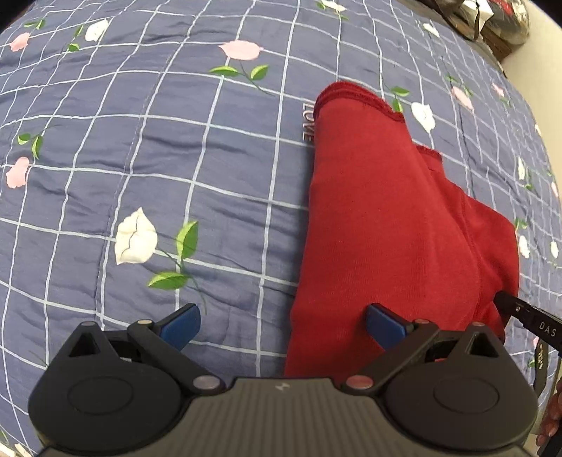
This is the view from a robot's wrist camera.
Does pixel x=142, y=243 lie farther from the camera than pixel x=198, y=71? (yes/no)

No

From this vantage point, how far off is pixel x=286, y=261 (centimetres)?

22.1

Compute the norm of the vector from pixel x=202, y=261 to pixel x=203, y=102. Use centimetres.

16.4

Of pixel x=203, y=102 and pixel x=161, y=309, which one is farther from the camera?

pixel x=203, y=102

